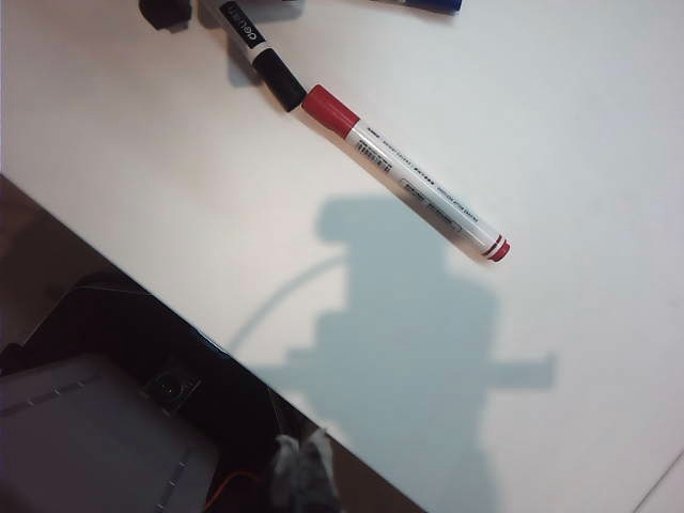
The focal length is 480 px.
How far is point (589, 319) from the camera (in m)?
0.295
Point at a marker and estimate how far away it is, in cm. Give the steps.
Location: (326, 109)
Endpoints: (309, 94), (504, 253)
Size in pixels = sqrt((504 - 309)**2 + (253 - 94)**2) = 252 px
True size ~ 14.2 cm
Depth = focal length * true size / size in pixels = 480 * 14.2 / 252 = 27.0 cm
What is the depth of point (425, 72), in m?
0.286
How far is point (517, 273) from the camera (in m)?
0.292
